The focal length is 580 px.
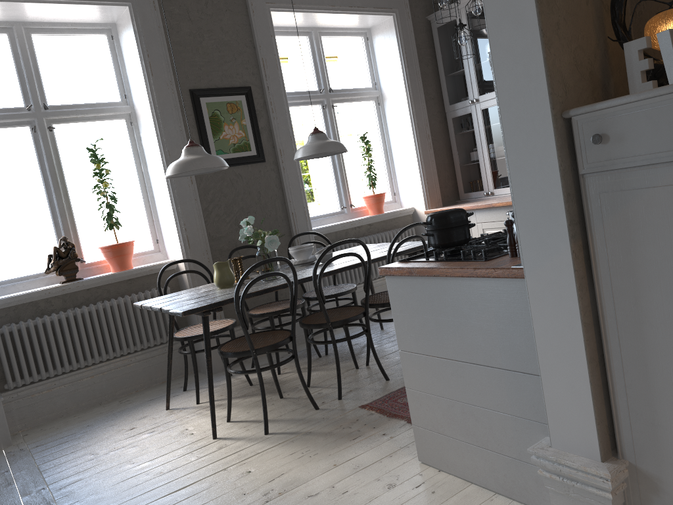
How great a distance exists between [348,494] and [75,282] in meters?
2.74

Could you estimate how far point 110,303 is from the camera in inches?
166

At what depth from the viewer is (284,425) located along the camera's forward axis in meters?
3.16

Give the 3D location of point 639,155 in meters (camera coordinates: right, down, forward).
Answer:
(0.69, -0.24, 1.44)

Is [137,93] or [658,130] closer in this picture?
[658,130]

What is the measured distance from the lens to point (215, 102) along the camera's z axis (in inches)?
179

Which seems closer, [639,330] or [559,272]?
[639,330]

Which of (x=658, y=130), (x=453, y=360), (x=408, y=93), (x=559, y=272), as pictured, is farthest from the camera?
(x=408, y=93)

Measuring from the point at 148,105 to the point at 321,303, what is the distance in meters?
2.13

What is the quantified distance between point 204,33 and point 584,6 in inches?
140

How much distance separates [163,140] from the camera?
169 inches

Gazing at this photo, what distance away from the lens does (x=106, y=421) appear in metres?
3.78

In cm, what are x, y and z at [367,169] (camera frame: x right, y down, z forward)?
(6, -83, 583)

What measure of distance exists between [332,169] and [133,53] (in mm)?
2075

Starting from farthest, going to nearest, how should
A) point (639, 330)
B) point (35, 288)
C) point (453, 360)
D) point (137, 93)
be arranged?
point (137, 93) > point (35, 288) > point (453, 360) > point (639, 330)

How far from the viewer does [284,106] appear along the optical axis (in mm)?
4881

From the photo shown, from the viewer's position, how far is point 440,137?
5.98m

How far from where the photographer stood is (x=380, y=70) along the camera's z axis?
5944 mm

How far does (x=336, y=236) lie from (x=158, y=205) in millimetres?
1636

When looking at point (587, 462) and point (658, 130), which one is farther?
point (587, 462)

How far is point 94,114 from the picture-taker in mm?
4385

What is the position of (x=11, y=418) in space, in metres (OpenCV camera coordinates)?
(-2.34, 1.11, 3.88)

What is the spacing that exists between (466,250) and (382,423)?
1088mm
